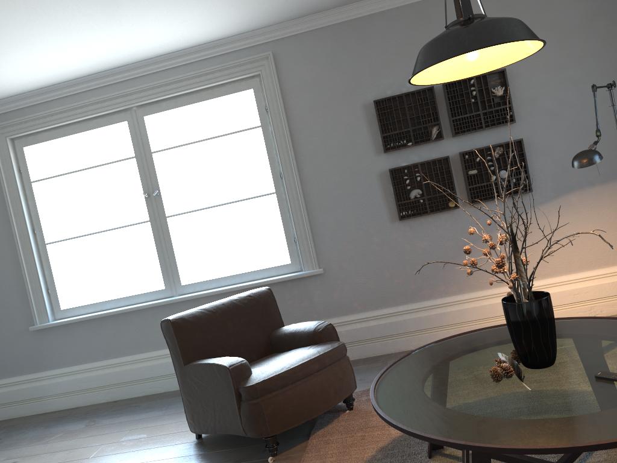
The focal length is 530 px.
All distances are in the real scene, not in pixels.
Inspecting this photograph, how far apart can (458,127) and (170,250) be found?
8.42ft

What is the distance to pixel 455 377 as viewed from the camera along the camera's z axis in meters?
2.13

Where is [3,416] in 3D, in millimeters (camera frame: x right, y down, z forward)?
(-2741, 1695, 4799)

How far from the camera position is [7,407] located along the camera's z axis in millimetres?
4789

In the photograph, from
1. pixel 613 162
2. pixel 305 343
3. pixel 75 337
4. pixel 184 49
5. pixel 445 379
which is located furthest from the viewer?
pixel 75 337

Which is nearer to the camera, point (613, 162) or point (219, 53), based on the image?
point (613, 162)

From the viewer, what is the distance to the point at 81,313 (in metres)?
4.72

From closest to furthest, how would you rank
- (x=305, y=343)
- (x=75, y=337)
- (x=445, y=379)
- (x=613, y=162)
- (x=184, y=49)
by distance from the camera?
(x=445, y=379), (x=305, y=343), (x=613, y=162), (x=184, y=49), (x=75, y=337)

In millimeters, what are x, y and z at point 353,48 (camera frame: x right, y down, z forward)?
(358, -1412, 4204)

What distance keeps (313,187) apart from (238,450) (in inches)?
81.8

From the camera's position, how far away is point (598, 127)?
300cm

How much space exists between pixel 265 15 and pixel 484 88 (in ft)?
5.72

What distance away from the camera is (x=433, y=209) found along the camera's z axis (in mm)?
4193

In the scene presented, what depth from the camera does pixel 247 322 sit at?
11.6 ft

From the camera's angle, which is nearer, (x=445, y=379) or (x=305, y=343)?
(x=445, y=379)

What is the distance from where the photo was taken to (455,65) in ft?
7.31

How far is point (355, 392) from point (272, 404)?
34.8 inches

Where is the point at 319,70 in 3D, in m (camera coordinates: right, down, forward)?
(0.09, -1.26, 4.26)

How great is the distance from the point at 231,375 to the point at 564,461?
1.60m

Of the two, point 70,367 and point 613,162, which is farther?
point 70,367

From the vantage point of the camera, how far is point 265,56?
4.27 meters

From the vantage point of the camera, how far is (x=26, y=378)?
4764 mm

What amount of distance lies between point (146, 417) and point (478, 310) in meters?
2.66
